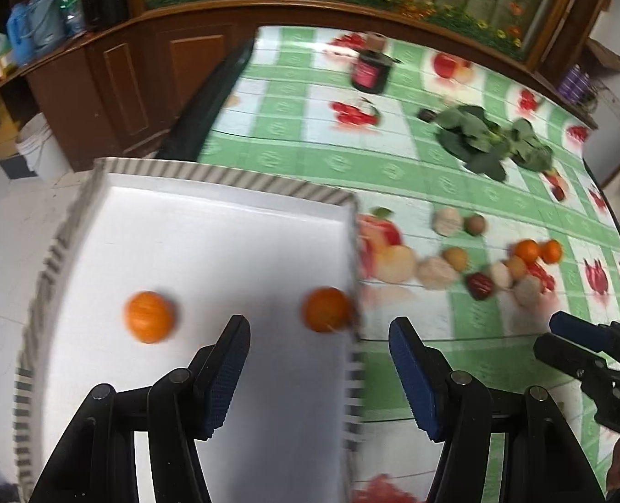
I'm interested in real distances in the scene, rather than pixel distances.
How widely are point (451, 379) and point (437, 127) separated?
1.240ft

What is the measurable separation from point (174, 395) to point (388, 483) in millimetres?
173

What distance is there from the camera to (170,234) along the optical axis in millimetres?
204

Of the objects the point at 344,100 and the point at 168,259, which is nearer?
the point at 168,259

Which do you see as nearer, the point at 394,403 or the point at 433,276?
the point at 394,403

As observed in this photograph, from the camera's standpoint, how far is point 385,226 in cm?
24.8

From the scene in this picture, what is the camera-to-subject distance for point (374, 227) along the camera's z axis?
247mm

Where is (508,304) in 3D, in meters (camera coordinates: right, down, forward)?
(0.194, 0.052, 0.224)

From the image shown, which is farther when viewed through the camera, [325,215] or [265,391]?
[325,215]

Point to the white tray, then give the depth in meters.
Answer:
[212,240], 0.209 meters

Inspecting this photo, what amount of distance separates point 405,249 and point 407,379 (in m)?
0.165

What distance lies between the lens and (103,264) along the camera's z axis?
179mm

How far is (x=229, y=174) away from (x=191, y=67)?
3.797 ft

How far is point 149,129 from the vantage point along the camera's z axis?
118.3 cm

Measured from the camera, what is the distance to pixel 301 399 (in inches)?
6.54

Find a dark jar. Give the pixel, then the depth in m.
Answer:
(370, 73), 0.336 m

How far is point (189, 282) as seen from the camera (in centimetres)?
19.0

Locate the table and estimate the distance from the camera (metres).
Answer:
[460,363], 0.194 metres

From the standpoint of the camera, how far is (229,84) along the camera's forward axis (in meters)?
0.336

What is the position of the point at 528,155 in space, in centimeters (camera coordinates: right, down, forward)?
(34.2, -15.4, 32.7)
